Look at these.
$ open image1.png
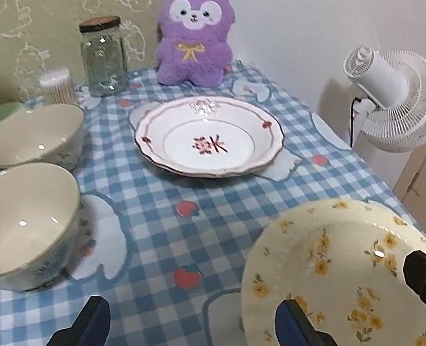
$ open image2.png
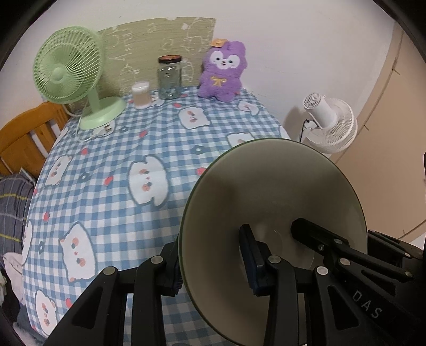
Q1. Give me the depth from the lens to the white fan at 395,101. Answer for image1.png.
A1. The white fan at 395,101 sits about 61.5 cm away.

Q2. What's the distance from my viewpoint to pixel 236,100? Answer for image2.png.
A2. About 48.6 cm from the camera.

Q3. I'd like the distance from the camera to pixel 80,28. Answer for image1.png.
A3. Approximately 41.8 cm.

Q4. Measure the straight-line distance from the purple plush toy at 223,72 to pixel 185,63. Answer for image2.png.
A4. Best guess: 15.1 cm.

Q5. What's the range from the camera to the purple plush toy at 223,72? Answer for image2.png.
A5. Maybe 40.4 cm.

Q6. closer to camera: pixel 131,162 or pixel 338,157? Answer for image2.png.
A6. Pixel 131,162, I think.

